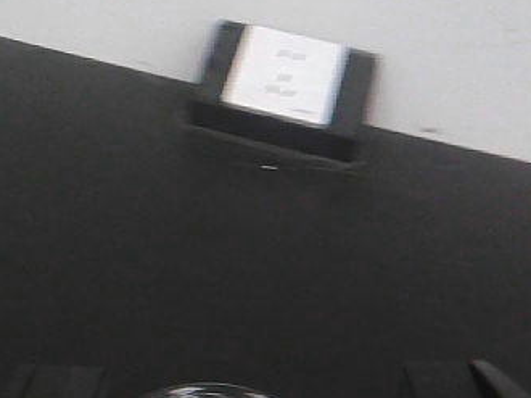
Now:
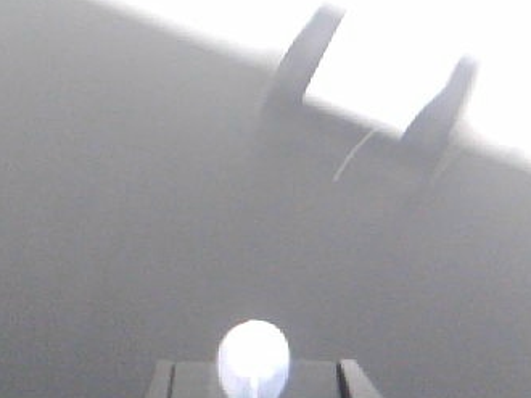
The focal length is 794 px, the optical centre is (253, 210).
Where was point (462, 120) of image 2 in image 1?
[373, 106]
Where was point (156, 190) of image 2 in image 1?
[89, 208]
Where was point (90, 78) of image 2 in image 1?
[13, 113]
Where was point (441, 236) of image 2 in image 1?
[364, 216]
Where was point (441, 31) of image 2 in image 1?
[340, 28]
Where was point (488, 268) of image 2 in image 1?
[410, 240]
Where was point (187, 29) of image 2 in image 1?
[103, 56]
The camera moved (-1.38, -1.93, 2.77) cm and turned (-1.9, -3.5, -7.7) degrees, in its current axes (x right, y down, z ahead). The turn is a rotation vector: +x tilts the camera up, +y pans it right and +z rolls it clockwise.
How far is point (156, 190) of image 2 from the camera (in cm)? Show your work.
Match in image 1: (89, 208)
Lens distortion: small
Corrected for the turn = (89, 208) rotated by (1.9, 3.5, 7.7) degrees = (142, 163)
Parallax in y = 163 - 190 = -27 px
Pixels from centre = 163 - 210 = -47 px
Depth = (focal length × move down - pixels from centre × move ahead) / parallax = (794 × (-1.93) - (-47) × 2.77) / (-27) = (-1532.42 - (-130.19)) / (-27) = -1402.23 / (-27) = 51.9 cm
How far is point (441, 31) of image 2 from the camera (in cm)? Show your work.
Match in image 1: (340, 28)
Lens distortion: small
Corrected for the turn = (340, 28) rotated by (1.9, 3.5, 7.7) degrees = (416, 15)
Parallax in x = 416 - 441 = -25 px
Pixels from centre = 416 - 253 = 163 px
Depth = (focal length × move right - pixels from centre × move ahead) / parallax = (794 × (-1.38) - 163 × 2.77) / (-25) = (-1095.72 - 451.51) / (-25) = -1547.23 / (-25) = 61.9 cm
